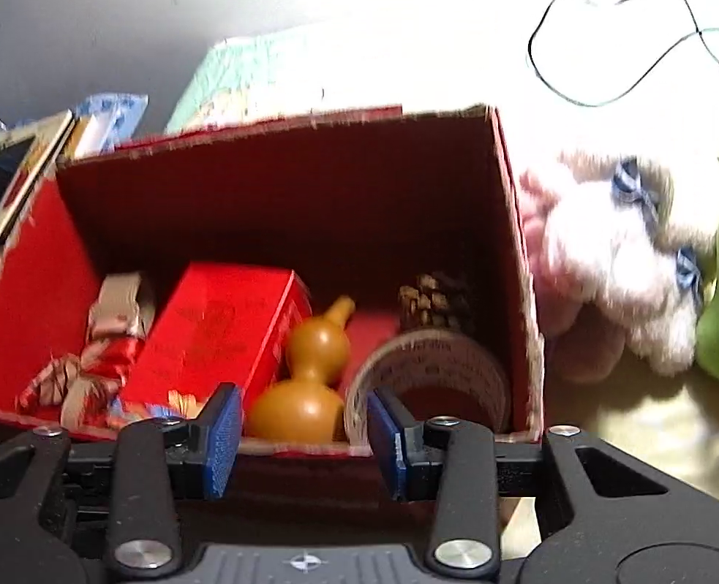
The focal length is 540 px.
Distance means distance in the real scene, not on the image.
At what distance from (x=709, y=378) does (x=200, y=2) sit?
72.0cm

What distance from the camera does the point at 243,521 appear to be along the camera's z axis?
0.298m

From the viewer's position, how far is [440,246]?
399 millimetres

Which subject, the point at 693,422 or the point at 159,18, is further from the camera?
the point at 159,18

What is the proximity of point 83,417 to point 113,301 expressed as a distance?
0.098m

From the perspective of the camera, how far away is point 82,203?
36.8 cm

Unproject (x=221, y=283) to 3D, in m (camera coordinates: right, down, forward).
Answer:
(-0.096, -0.006, 0.369)

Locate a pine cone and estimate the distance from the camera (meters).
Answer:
(433, 301), 0.340 meters

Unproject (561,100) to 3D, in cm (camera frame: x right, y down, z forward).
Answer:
(20.3, -18.6, 48.6)

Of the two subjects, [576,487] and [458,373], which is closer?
[576,487]

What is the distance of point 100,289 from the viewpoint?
38.9cm

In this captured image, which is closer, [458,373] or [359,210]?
[458,373]

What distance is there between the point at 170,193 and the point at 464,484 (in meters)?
0.350

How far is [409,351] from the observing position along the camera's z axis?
32.3cm

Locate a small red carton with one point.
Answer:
[221,338]

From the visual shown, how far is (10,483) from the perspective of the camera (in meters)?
0.069

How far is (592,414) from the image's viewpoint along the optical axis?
0.306 meters

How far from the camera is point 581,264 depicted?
262 mm

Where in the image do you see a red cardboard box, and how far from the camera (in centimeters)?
[31, 294], 31.9 centimeters

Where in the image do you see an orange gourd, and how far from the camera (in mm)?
(309, 381), 324 mm

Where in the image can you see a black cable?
(532, 37)

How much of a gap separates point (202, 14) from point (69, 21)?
212 mm
